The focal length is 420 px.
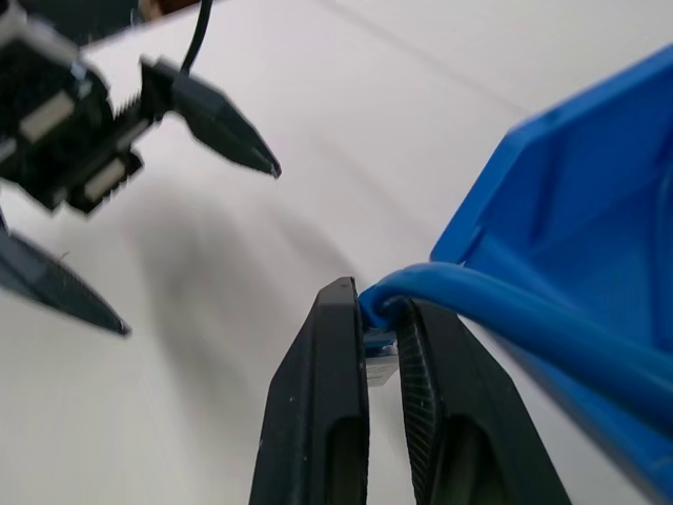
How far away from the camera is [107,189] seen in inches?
7.30

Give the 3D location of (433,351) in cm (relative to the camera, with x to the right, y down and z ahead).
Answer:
(1.7, 1.7, 6.9)

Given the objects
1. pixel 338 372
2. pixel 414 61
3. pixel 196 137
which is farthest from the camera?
pixel 414 61

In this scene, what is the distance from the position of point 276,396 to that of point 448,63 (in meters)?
0.359

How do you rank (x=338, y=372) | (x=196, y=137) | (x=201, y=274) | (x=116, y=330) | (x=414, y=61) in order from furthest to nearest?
1. (x=414, y=61)
2. (x=201, y=274)
3. (x=196, y=137)
4. (x=116, y=330)
5. (x=338, y=372)

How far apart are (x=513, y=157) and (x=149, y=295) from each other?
0.690 ft

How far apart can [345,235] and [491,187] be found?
4.55 inches

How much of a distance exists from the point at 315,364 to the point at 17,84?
16.0 cm

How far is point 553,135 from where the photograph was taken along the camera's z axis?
0.480 ft

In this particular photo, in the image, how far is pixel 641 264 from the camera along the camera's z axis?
192 mm

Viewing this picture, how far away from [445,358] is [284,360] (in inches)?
1.09

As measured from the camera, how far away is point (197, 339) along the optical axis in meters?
0.224

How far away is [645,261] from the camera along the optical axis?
0.192 metres

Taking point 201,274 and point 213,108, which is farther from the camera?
point 201,274

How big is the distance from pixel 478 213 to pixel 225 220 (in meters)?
0.177

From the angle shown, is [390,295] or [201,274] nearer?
[390,295]

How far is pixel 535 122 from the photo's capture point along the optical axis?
0.484ft

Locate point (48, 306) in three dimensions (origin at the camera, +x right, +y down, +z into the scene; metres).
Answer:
(-0.087, 0.017, 0.126)

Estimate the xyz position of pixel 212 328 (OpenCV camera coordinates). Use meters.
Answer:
(-0.065, 0.042, 0.227)

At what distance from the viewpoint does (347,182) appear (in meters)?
0.280

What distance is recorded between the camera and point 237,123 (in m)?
0.165

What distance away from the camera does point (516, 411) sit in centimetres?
6.3

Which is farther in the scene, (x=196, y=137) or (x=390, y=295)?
(x=196, y=137)
